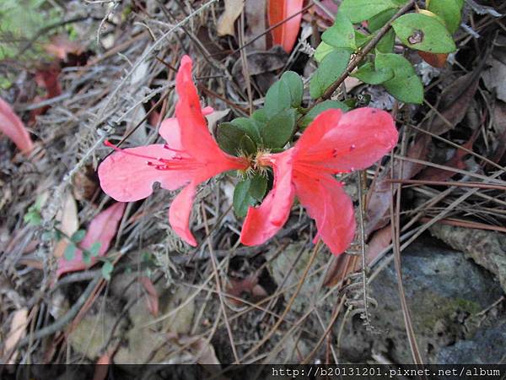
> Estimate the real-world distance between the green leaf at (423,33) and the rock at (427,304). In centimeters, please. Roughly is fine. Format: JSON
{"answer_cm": 12}
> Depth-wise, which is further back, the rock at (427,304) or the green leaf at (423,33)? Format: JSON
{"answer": "rock"}
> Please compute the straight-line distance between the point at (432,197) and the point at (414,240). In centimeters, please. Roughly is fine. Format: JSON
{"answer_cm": 2}
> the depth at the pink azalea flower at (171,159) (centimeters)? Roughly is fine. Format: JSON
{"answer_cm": 24}
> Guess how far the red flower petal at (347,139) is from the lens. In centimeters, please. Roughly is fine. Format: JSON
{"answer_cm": 23}
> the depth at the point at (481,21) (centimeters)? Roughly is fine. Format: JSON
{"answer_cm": 30}
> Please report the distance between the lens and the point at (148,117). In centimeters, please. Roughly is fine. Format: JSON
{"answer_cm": 40}
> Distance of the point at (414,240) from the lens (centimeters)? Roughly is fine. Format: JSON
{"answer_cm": 31}
